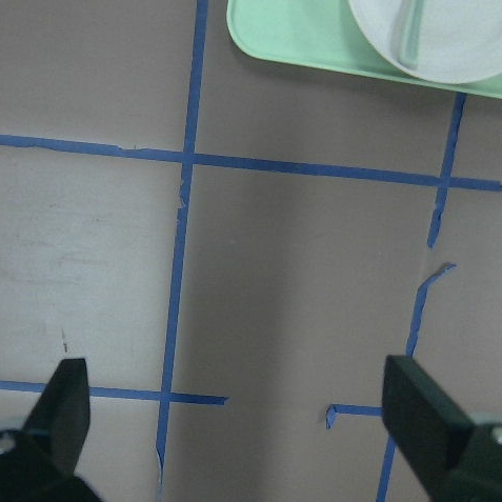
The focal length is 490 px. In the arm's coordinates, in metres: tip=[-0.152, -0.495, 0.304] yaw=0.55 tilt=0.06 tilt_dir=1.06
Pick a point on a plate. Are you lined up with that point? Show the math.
Plate: pixel (441, 41)
Spot straight below the gripper: (203, 234)
Offset right in the picture ≈ 0.207 m
Offset up in the picture ≈ 0.166 m
Picture right, in the arm's axes = (cos(yaw), sin(yaw)) = (cos(0.55), sin(0.55)) = (0.853, 0.523)
Picture up, in the arm's axes = (-sin(yaw), cos(yaw)) = (-0.523, 0.853)
Move = offset right × picture right + offset up × picture up = 0.207 × (0.853, 0.523) + 0.166 × (-0.523, 0.853) = (0.090, 0.250) m
Goal = tip + move = (-0.152, -0.495) + (0.090, 0.250) = (-0.062, -0.245) m
Distance to move = √(0.090² + 0.250²) = 0.266 m
Lined up (within 0.02 m)? 0.266 ≥ 0.02, so no
